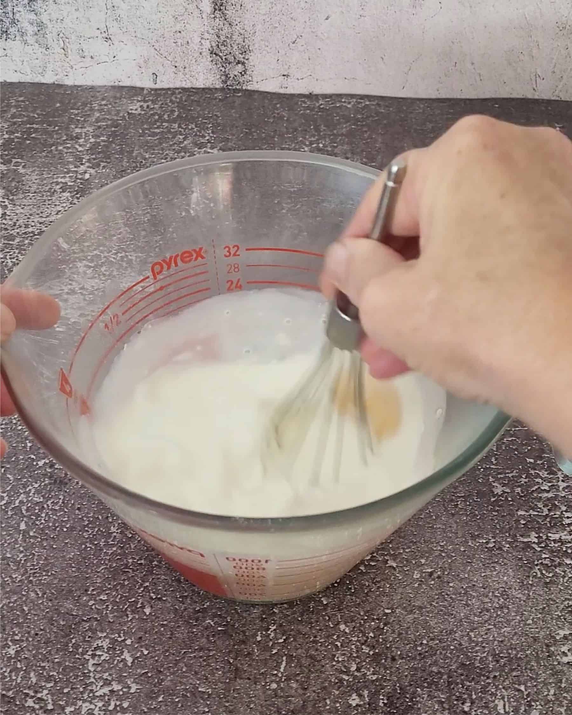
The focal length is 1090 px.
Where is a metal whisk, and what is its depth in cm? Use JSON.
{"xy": [332, 379], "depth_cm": 54.6}
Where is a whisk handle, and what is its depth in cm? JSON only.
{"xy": [342, 304], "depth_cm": 47.4}
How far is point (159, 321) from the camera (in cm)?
59.2
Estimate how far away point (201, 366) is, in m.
0.574
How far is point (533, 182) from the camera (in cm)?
41.7
